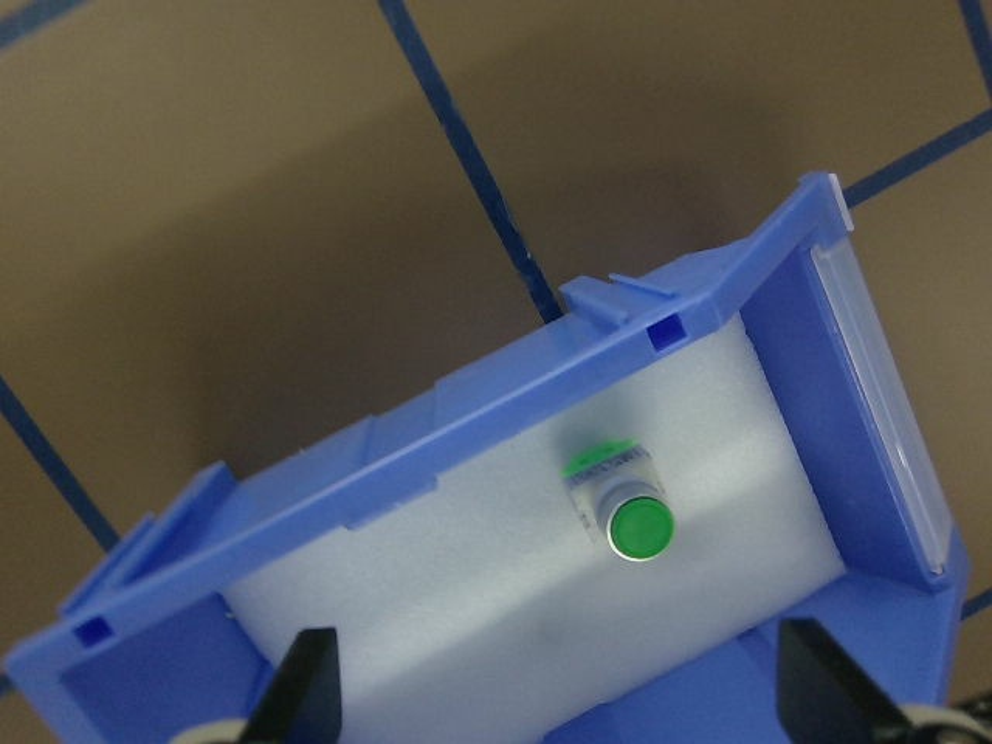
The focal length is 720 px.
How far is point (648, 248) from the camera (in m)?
0.342
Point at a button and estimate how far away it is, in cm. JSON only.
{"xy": [630, 521], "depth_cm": 31.0}
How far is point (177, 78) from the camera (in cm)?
30.6
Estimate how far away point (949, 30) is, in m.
0.337
